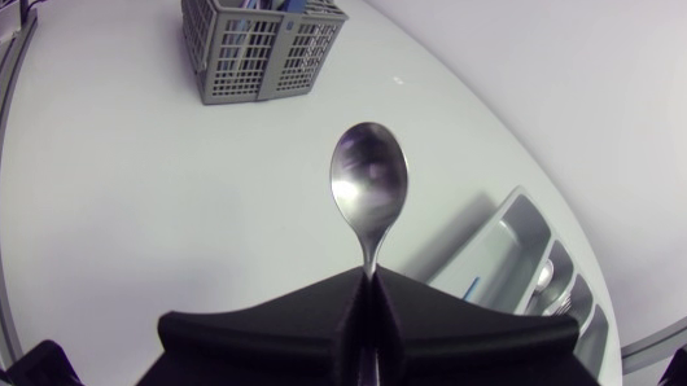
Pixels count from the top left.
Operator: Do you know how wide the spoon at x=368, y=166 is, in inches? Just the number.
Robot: 1
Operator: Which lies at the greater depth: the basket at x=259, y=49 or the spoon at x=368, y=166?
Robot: basket
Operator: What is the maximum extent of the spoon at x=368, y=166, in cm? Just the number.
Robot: 5
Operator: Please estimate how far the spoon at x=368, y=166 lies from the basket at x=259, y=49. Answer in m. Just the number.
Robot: 0.24
